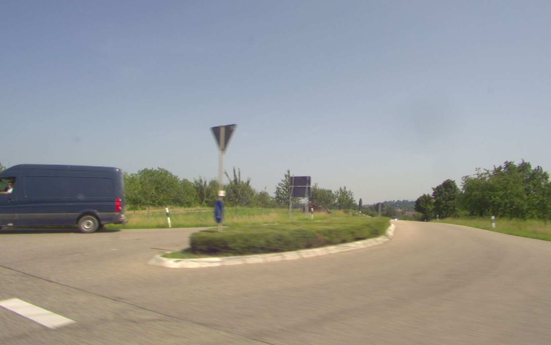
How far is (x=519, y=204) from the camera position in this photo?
39633mm

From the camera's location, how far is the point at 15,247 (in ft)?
27.7

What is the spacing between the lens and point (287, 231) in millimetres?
8921

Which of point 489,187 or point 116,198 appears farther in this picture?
point 489,187

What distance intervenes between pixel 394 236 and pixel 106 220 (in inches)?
458

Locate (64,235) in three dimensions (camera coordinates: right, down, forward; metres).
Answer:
(-7.01, 2.01, 10.98)

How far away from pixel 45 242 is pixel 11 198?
453 cm

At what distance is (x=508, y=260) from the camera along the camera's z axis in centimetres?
809

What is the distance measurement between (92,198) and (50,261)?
681 centimetres

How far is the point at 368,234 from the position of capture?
10989mm

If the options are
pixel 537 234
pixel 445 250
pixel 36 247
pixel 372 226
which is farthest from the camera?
pixel 537 234

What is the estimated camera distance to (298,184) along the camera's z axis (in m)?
28.7

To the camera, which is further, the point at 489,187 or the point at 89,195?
the point at 489,187

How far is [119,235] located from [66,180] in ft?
12.0

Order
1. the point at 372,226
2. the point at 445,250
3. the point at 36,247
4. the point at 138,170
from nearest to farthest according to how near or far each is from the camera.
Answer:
the point at 36,247, the point at 445,250, the point at 372,226, the point at 138,170

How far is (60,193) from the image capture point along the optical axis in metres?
12.8

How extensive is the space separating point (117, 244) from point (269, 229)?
4381mm

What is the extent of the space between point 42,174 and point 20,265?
24.5 feet

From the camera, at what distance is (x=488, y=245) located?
38.7ft

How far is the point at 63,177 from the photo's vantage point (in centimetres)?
1299

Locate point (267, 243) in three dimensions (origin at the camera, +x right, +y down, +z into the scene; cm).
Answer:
(-18, 167, 802)

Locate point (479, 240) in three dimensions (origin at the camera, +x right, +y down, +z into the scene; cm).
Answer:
(866, 276, 1375)

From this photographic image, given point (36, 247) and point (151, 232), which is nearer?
point (36, 247)
